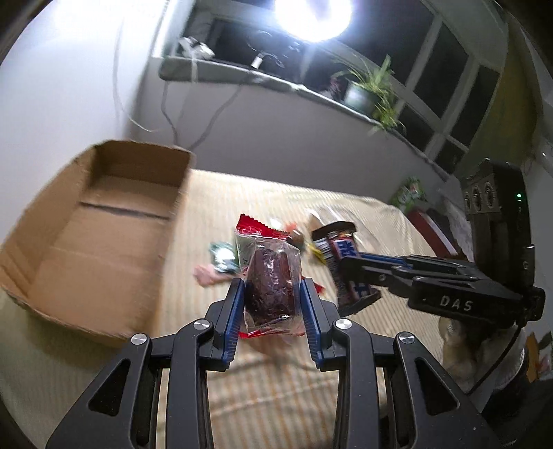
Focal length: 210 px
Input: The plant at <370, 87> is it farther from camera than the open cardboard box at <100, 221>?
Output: yep
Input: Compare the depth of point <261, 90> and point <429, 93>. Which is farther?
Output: point <429, 93>
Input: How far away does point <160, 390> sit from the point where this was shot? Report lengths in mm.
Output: 116 millimetres
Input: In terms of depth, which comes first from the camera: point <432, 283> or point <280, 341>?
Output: point <432, 283>
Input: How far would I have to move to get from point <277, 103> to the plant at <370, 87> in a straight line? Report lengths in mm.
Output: 382 millimetres
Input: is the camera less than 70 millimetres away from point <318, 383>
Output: nope
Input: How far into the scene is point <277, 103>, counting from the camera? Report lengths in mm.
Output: 579 millimetres
